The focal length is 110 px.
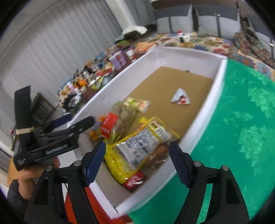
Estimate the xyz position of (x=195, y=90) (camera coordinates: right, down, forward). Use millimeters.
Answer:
(201, -80, 310)

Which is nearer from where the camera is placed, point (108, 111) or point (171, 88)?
point (171, 88)

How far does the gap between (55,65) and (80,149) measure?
258.1 cm

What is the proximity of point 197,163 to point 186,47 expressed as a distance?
3.114ft

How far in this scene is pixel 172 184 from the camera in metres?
0.181

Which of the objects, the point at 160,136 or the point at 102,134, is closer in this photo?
the point at 160,136

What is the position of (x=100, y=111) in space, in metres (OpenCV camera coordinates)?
(-0.133, -0.012, 0.383)

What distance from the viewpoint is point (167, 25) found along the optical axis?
0.973 m

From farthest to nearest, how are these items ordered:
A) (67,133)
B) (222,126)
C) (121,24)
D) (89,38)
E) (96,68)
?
1. (89,38)
2. (121,24)
3. (96,68)
4. (222,126)
5. (67,133)

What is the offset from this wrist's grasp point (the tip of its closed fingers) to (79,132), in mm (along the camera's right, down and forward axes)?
(-88, -9, 17)

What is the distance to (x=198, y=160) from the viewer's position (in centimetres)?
18.8

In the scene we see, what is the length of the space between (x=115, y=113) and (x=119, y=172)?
16.1 cm

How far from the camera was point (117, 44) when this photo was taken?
136.0cm

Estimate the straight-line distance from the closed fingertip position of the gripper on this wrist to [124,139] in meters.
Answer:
0.136

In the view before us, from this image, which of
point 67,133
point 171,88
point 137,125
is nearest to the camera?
point 67,133

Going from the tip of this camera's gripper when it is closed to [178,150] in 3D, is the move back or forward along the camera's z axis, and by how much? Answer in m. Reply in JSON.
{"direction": "back", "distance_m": 0.035}

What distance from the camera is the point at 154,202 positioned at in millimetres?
168

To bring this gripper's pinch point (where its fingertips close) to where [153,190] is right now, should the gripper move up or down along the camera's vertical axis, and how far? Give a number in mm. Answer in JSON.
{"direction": "down", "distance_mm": 72}

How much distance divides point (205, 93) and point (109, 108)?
35.3 cm

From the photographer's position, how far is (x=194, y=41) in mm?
695

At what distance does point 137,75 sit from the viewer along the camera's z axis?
0.421 m

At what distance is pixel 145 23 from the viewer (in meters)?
1.231

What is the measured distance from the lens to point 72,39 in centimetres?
169.0

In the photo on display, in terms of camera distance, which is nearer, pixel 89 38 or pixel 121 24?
pixel 121 24

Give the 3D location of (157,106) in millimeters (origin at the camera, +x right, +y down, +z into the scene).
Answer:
(68, -26, 335)

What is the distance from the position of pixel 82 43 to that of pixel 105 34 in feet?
2.195

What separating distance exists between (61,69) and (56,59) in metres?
0.287
